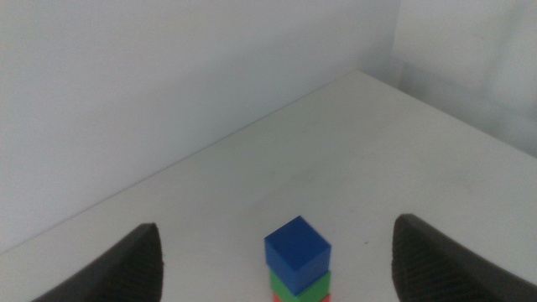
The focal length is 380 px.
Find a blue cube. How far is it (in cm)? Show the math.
Position in the image: (297, 248)
Edges: (277, 230), (318, 278)
Apparent span = sqrt((318 - 277)^2 + (278 - 230)^2) = 63 px
Actual span: about 7.0 cm
Distance = focal length * actual span / apparent span = 380 * 7.0 / 63 = 42.2 cm
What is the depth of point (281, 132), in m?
0.777
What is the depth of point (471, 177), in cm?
65.1
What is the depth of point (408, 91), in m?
1.014
